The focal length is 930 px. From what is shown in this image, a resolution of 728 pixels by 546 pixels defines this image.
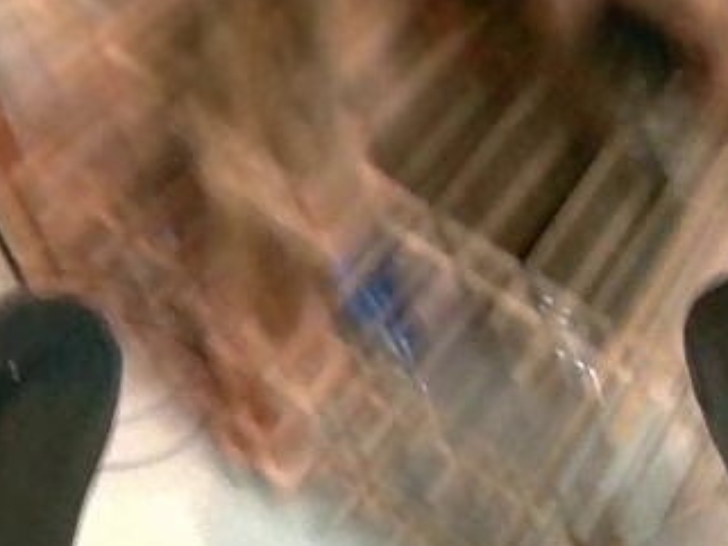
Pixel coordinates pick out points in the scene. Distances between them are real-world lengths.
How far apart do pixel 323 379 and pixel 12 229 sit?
0.273 meters

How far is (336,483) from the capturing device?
0.818 meters

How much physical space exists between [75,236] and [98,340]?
26.16 inches

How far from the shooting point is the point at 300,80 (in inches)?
14.07

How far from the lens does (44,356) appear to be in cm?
8.0

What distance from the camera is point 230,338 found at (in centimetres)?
65.8

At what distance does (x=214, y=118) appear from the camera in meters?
0.441

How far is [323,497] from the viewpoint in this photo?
31.95 inches

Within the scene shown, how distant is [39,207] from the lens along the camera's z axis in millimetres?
673

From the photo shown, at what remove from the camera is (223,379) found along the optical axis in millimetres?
739

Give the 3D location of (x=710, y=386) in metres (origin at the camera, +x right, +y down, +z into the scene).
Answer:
(0.036, 0.012, 0.098)

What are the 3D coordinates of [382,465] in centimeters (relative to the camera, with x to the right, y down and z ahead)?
(1.6, 17.0, 82.6)

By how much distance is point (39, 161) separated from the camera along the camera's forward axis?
62.5 cm

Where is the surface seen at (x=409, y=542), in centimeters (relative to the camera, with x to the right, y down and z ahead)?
(3.9, 23.4, 81.3)
